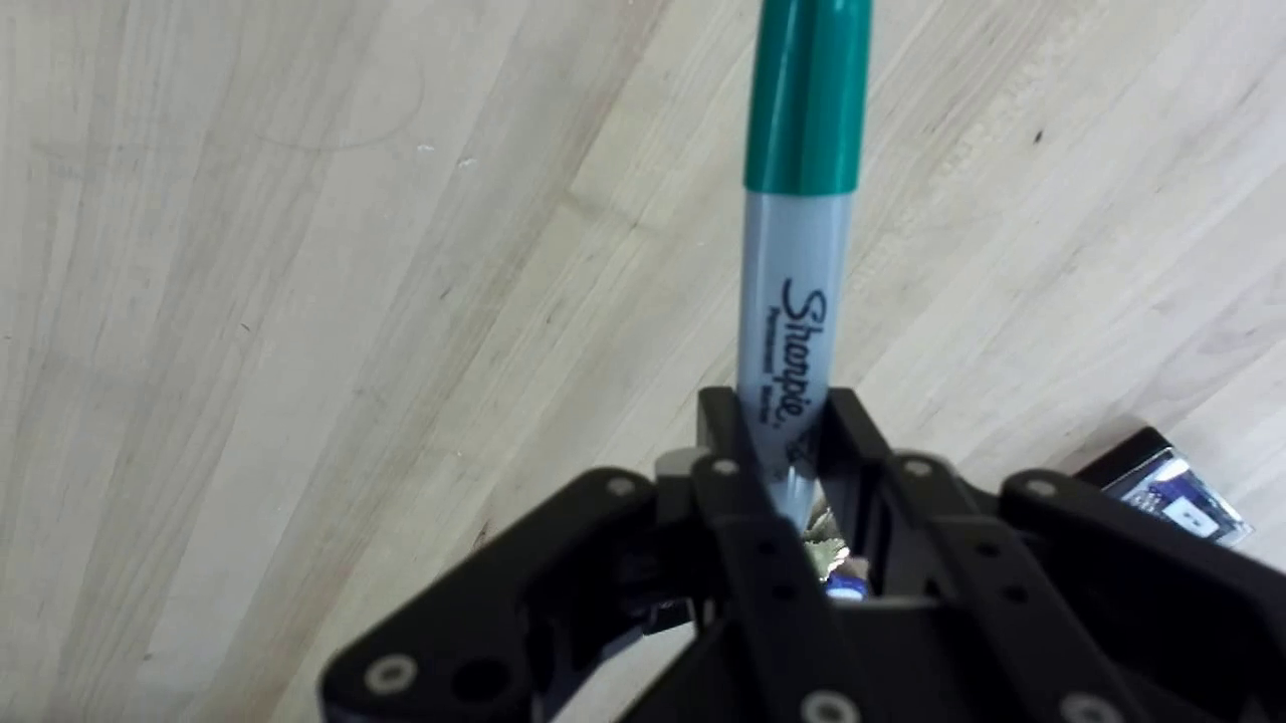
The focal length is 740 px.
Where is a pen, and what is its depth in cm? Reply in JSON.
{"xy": [815, 31], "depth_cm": 12.6}
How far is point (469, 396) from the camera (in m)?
0.353
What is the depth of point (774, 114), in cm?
13.3
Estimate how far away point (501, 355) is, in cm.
34.0
